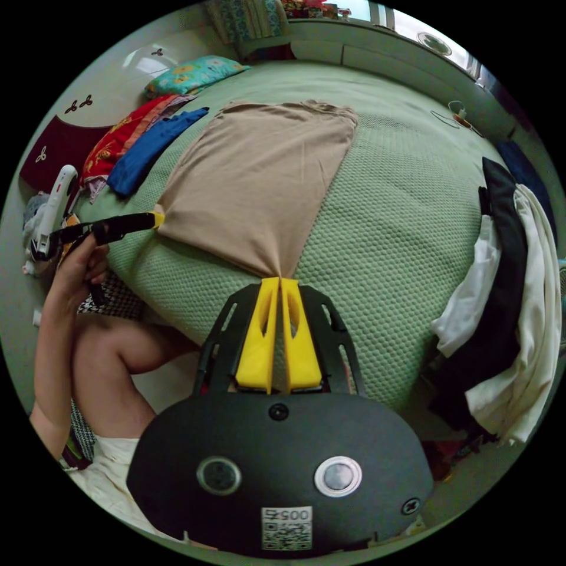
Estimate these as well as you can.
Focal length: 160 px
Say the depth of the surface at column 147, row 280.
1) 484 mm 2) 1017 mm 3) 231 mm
3)

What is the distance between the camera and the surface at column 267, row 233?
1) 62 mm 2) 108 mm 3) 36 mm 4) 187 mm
4)

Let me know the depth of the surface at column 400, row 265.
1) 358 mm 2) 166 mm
2)

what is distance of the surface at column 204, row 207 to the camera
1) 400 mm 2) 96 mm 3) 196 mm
3)

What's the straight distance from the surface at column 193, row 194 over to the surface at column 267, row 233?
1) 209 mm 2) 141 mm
2)

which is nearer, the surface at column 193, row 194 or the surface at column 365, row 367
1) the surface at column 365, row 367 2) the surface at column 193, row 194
1)

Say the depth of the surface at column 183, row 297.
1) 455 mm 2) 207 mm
2)

